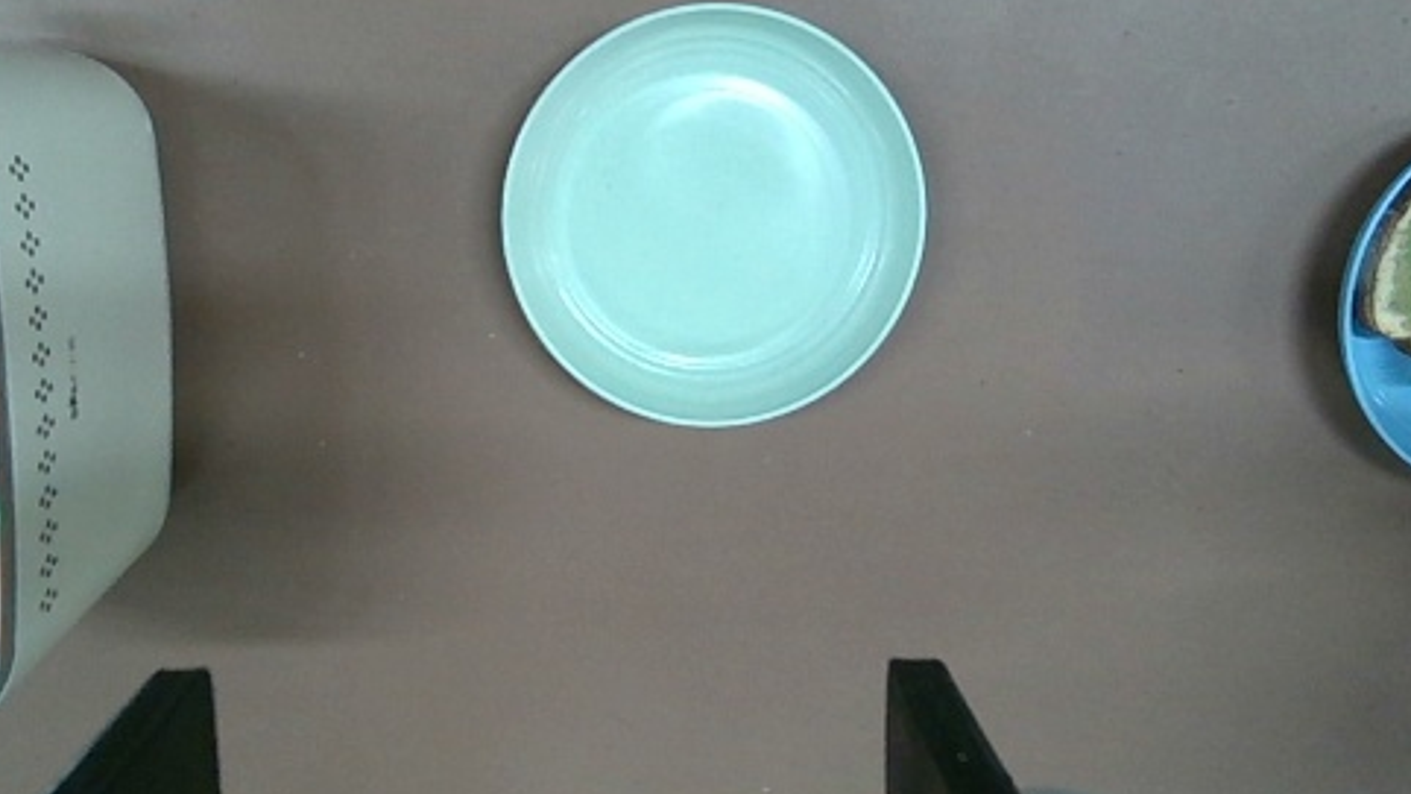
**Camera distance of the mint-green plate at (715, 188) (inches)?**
21.5 inches

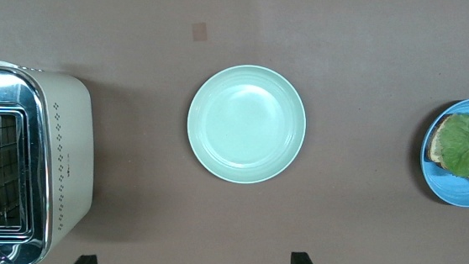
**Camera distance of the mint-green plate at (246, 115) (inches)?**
22.0 inches

